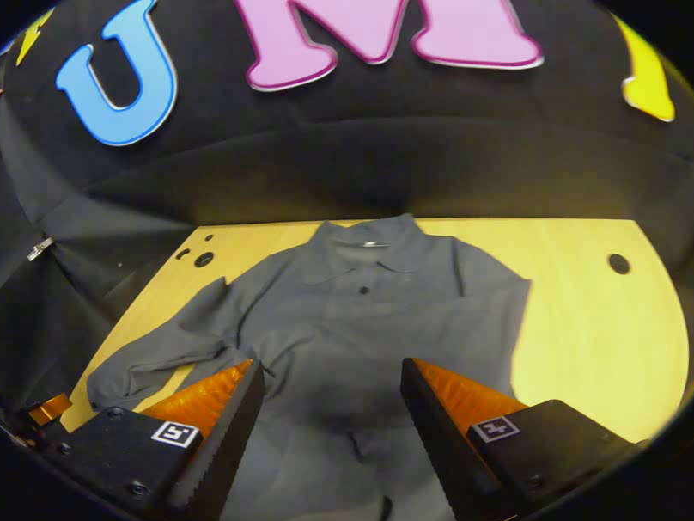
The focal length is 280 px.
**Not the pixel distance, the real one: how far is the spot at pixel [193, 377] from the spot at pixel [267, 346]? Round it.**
0.13 metres

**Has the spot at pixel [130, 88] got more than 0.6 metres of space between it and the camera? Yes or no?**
no

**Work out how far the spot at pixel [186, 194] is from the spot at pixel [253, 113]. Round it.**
0.31 metres

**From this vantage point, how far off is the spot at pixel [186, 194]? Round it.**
0.52 metres

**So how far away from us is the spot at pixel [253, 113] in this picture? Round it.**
0.32 metres

